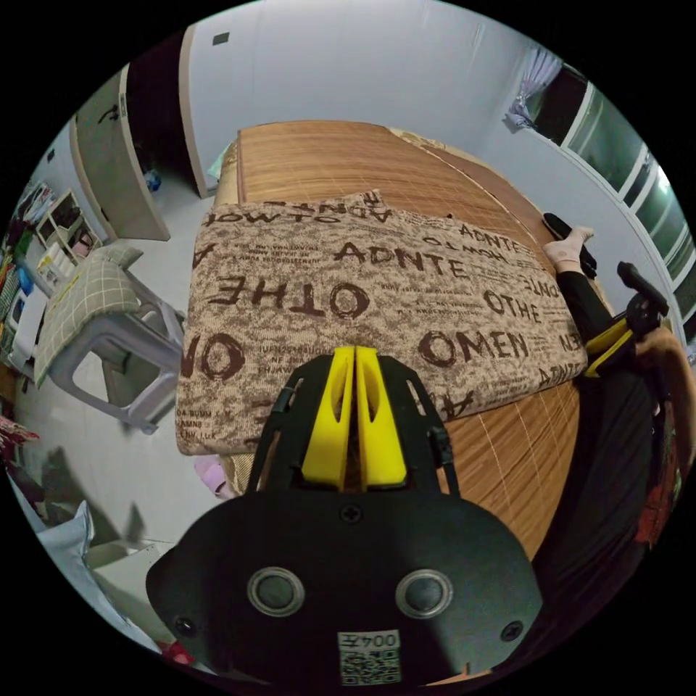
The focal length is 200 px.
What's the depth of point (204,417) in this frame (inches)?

Point (204,417) sits about 5.9 in away.

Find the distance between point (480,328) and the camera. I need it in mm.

About 230 mm.

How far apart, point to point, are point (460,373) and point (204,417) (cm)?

Best guess: 25.1 cm.

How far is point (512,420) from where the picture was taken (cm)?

Roughly 22.2 cm.

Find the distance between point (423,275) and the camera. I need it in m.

Around 0.251 m.

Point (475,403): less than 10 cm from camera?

Nope

